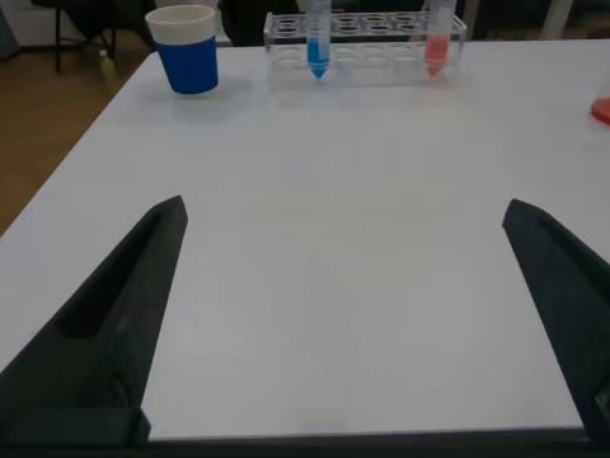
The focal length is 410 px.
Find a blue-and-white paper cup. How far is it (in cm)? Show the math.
Location: (181, 24)
Edge pixels: (157, 50), (215, 48)
Apparent span = √((215 − 157)² + (50 − 48)²) = 58 px
Real span ≈ 6.4 cm
Depth = focal length × real span ÷ apparent span = 410 × 6.4 ÷ 58 = 45.2 cm
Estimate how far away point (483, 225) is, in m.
0.328
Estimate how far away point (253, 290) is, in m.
0.281
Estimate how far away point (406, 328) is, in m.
0.258
